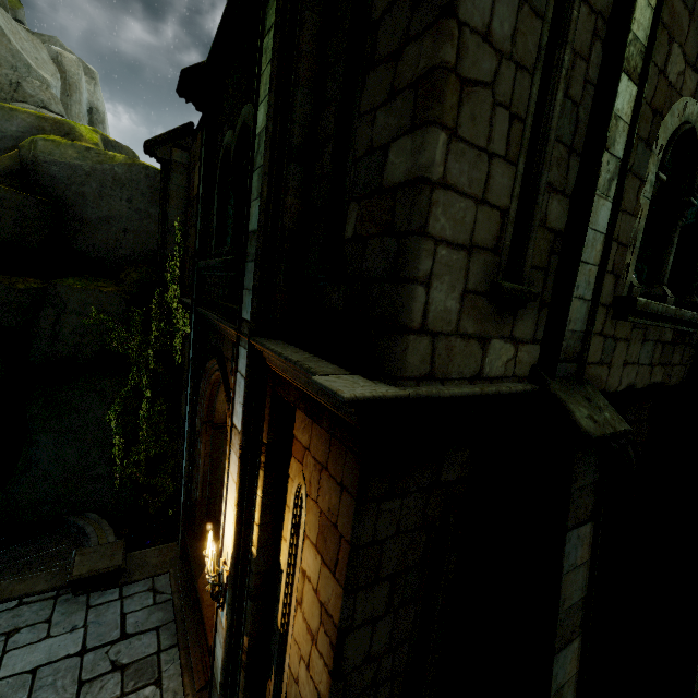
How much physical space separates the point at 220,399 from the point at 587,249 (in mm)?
6163

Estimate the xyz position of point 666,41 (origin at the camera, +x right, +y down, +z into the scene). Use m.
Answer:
(2.74, -2.64, 3.01)

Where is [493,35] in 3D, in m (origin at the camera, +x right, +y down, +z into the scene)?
(0.90, -1.96, 2.18)

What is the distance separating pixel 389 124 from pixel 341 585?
353 cm

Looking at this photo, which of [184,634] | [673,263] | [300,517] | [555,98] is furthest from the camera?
[184,634]

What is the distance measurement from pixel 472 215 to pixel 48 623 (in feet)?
29.6

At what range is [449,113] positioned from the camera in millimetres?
2111

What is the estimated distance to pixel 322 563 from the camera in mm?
3143

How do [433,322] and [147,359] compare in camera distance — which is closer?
[433,322]

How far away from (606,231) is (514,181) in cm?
128

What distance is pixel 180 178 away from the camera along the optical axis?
9.91 metres

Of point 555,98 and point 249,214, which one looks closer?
point 555,98

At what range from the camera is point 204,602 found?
5.82 meters

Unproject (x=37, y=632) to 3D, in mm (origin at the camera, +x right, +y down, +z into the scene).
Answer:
(-5221, 4745, 5852)

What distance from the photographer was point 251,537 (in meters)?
4.00

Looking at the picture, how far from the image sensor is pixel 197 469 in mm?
7180

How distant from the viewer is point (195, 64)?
6012mm

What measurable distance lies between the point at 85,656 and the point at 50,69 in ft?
85.0

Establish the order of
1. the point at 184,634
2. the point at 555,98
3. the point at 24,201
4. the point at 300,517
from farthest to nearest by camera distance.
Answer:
1. the point at 24,201
2. the point at 184,634
3. the point at 300,517
4. the point at 555,98

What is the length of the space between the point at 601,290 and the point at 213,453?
6898mm

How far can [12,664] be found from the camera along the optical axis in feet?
17.5

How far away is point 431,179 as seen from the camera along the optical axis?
2.13m

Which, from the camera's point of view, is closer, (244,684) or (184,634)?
(244,684)
